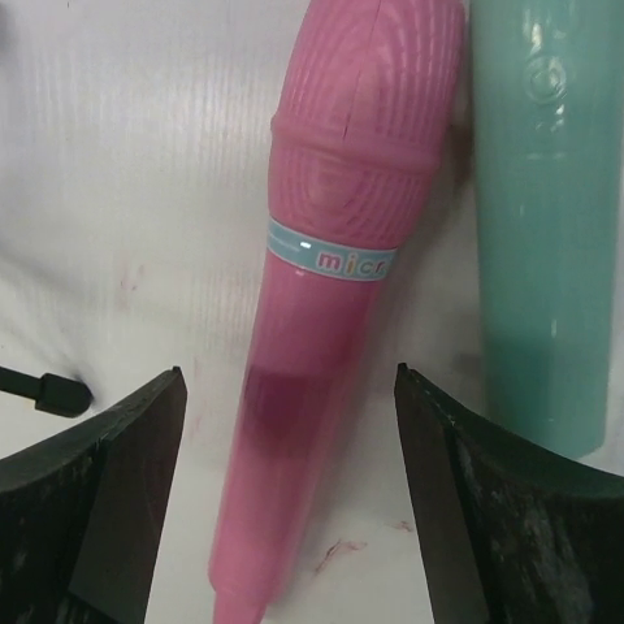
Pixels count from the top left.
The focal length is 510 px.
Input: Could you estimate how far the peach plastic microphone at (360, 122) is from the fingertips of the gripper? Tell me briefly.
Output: Around 2.9 inches to the peach plastic microphone at (360, 122).
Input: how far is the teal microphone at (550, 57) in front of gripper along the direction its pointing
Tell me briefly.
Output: The teal microphone at (550, 57): 1.1 inches.
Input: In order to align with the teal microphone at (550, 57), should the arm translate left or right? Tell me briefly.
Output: Should be right.
